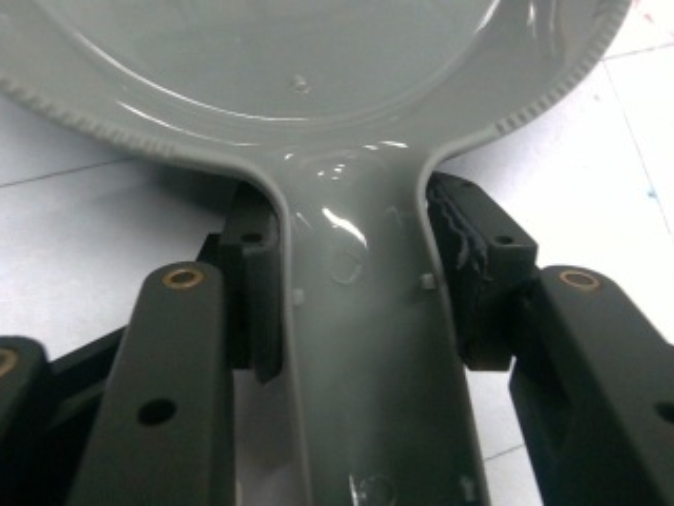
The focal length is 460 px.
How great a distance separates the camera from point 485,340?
0.286 feet

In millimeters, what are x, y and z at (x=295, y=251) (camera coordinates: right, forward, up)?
(-8, 94, 0)

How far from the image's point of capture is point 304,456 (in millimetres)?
79

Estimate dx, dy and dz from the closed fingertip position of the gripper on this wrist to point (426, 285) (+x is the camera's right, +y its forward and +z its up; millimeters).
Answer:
(16, -15, -11)

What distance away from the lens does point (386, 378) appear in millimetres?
86

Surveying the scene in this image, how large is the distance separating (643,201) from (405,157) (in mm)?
78

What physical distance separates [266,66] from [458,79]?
51mm

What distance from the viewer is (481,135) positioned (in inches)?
4.15

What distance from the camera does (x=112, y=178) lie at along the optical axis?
0.111m

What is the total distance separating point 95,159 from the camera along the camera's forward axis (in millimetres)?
111

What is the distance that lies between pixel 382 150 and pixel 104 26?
7.4 centimetres

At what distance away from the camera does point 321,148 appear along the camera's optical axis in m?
0.105

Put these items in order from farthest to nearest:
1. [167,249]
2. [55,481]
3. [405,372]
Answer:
[167,249] → [405,372] → [55,481]

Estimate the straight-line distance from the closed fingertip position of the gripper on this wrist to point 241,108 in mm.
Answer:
42

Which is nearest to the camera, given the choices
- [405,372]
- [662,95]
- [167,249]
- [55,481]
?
[55,481]

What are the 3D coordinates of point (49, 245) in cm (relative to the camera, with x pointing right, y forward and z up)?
(-6.7, 10.5, 0.2)

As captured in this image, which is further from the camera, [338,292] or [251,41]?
[251,41]

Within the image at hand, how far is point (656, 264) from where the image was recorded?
13.0 cm

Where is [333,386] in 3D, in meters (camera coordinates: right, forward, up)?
(-0.001, 0.085, -0.025)

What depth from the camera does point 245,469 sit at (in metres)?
0.104

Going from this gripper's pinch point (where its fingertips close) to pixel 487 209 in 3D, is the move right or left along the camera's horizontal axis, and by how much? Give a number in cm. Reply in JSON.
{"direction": "right", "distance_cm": 2.8}

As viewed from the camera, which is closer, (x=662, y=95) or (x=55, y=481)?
(x=55, y=481)

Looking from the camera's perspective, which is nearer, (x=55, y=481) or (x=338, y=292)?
(x=55, y=481)

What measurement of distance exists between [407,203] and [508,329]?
0.033 meters

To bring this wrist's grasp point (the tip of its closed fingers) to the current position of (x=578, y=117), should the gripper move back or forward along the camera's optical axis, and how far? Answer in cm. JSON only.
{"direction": "forward", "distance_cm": 2.5}

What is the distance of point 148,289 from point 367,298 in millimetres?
41

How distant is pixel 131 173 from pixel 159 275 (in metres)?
0.047
